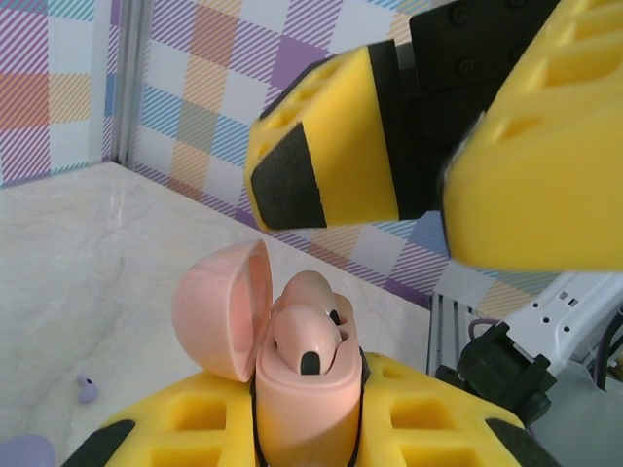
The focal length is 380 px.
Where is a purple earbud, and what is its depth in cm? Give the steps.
Location: (88, 389)
Opposite edges: (87, 376), (88, 402)
Size in pixels = √((88 − 87)² + (402 − 376)²) = 26 px
Real size ≈ 2.4 cm
Distance = focal length × real size ÷ size in pixels = 380 × 2.4 ÷ 26 = 35.1 cm
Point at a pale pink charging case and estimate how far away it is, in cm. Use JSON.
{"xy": [304, 389], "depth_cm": 6.3}
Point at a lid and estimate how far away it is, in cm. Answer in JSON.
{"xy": [222, 309], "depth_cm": 6.5}
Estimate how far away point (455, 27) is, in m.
0.12
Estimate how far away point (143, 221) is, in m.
0.65
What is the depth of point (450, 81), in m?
0.12
